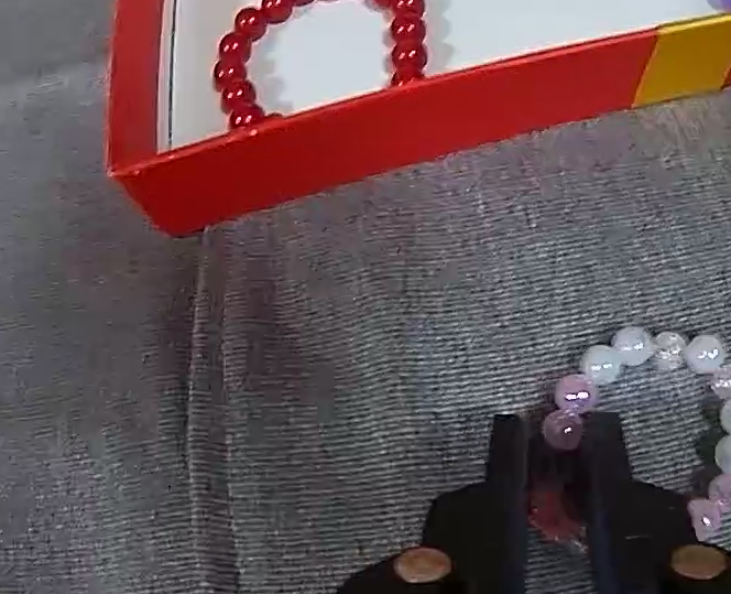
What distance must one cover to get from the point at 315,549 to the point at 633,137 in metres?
0.116

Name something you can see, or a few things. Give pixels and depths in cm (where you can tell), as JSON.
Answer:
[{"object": "pink-white bead bracelet", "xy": [712, 398]}, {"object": "red tray", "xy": [700, 61], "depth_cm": 13.6}, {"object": "red bead bracelet", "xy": [319, 40]}]

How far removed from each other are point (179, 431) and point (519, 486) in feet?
0.252

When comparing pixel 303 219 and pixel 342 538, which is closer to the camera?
pixel 342 538

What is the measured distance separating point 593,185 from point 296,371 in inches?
3.05

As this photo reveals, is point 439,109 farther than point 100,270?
No

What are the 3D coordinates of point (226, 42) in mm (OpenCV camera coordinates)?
(-42, -69, 176)

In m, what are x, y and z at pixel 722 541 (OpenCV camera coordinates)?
(0.065, 0.048, 0.110)

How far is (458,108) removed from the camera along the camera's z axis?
141mm

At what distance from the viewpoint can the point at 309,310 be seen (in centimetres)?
14.7

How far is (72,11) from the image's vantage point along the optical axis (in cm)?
21.4

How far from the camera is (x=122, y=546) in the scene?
0.135 m

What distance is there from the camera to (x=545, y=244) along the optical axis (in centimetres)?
14.1

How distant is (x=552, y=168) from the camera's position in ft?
0.486

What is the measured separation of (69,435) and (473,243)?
105 mm

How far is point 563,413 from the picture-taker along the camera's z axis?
0.125m

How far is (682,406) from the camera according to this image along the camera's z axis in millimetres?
121

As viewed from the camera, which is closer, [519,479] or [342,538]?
[519,479]
